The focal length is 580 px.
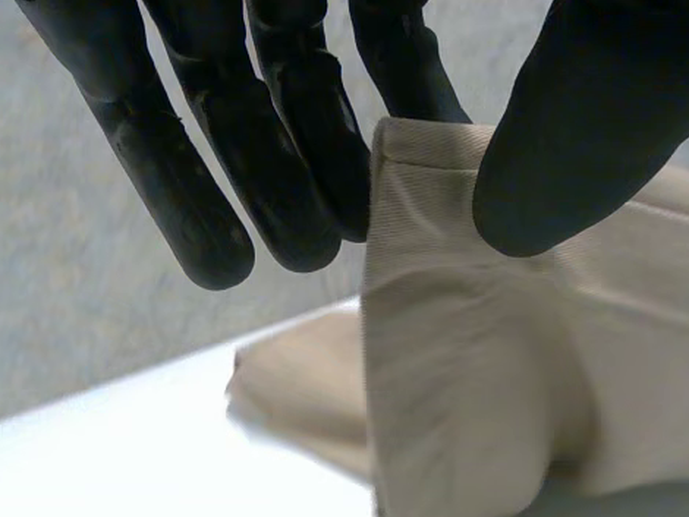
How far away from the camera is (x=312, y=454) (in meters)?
0.45

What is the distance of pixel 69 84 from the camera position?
654mm

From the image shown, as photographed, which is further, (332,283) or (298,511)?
(332,283)

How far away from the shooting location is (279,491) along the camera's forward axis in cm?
41.4

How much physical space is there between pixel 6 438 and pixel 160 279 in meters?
0.24

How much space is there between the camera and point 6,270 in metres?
0.67

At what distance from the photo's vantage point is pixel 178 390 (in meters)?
0.64

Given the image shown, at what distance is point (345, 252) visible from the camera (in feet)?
2.59

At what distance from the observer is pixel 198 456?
49.0 cm

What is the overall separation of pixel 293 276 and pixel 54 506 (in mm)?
391

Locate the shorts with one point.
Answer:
[513, 377]

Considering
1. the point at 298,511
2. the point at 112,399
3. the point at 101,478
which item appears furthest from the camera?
the point at 112,399

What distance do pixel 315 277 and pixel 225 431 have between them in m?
0.30

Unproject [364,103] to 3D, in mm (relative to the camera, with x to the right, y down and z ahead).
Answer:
(27, -203, 761)

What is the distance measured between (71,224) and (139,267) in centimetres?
9.0

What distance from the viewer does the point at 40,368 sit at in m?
0.69

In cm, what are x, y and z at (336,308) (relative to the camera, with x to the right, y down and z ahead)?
(-1.0, 6.9, 78.9)
